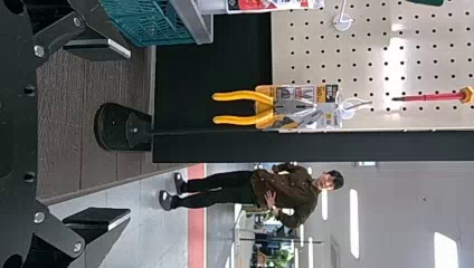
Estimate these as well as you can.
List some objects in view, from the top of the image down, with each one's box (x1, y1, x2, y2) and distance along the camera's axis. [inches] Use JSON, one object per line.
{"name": "white pegboard", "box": [272, 0, 474, 131], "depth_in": 17.8}
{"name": "teal plastic basket", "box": [101, 0, 195, 47], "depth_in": 16.4}
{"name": "white pegboard hook", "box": [333, 0, 353, 31], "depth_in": 18.1}
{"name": "yellow-handled pliers", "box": [212, 90, 274, 125], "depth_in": 14.7}

